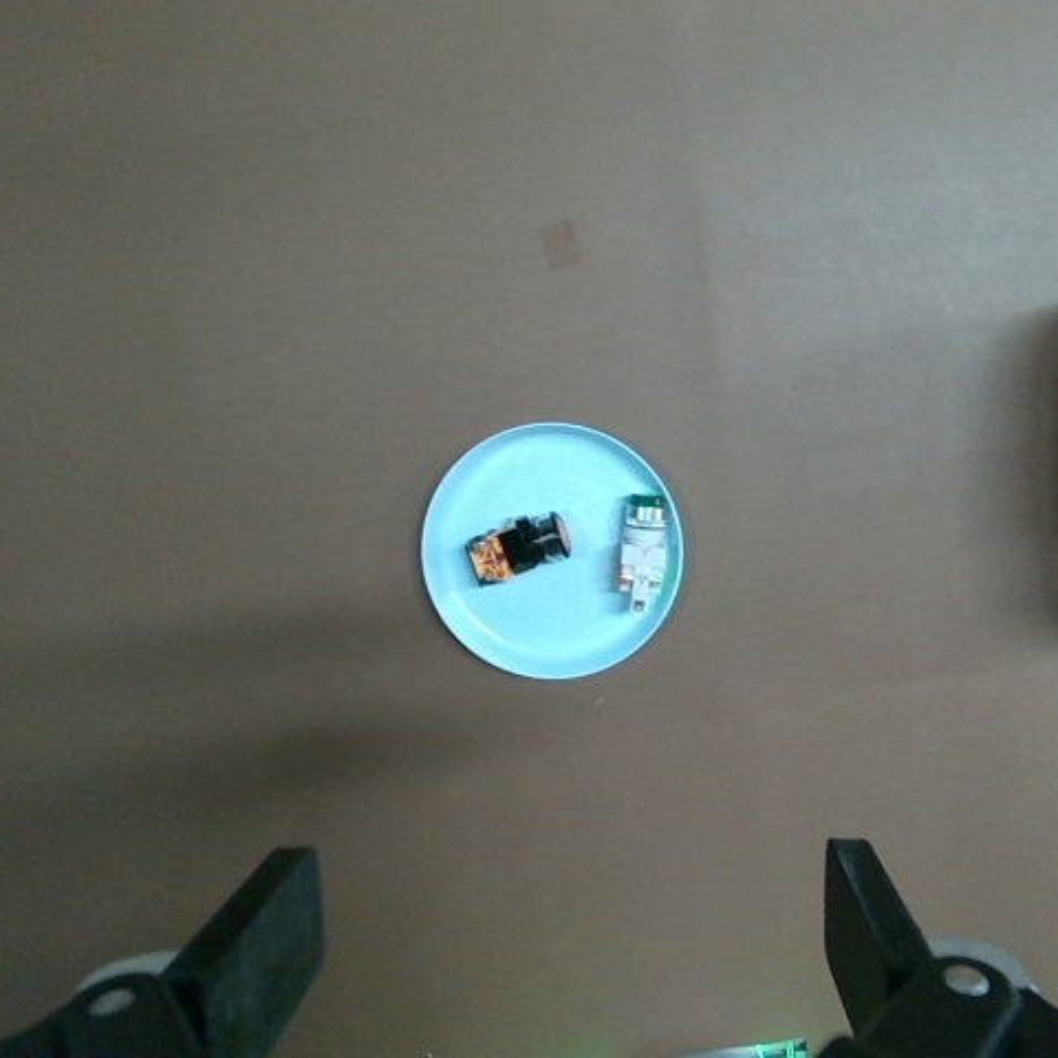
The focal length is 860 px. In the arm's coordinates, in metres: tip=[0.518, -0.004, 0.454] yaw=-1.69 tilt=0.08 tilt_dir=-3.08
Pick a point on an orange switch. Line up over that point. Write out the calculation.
Orange switch: at (519, 547)
Spot straight below the gripper: (610, 520)
Offset right in the picture ≈ -0.064 m
Offset up in the picture ≈ -0.014 m
Picture right, in the arm's axes = (cos(yaw), sin(yaw)) = (cos(-1.69), sin(-1.69)) = (-0.119, -0.993)
Picture up, in the arm's axes = (-sin(yaw), cos(yaw)) = (0.993, -0.119)
Move = offset right × picture right + offset up × picture up = -0.064 × (-0.119, -0.993) + (-0.014) × (0.993, -0.119) = (-0.006, 0.065) m
Target = tip + move = (0.518, -0.004) + (-0.006, 0.065) = (0.512, 0.061) m
Distance to move = √((-0.006)² + 0.065²) = 0.065 m
Already lined up (within 0.02 m)? 0.065 ≥ 0.02, so no
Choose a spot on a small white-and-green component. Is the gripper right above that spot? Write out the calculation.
Small white-and-green component: at (640, 552)
Spot straight below the gripper: (610, 520)
Offset right in the picture ≈ 0.020 m
Offset up in the picture ≈ -0.018 m
Picture right, in the arm's axes = (cos(yaw), sin(yaw)) = (cos(-1.69), sin(-1.69)) = (-0.119, -0.993)
Picture up, in the arm's axes = (-sin(yaw), cos(yaw)) = (0.993, -0.119)
Move = offset right × picture right + offset up × picture up = 0.020 × (-0.119, -0.993) + (-0.018) × (0.993, -0.119) = (-0.020, -0.018) m
Target = tip + move = (0.518, -0.004) + (-0.020, -0.018) = (0.498, -0.022) m
Distance to move = √((-0.020)² + (-0.018)²) = 0.027 m
Lined up (within 0.02 m)? 0.027 ≥ 0.02, so no
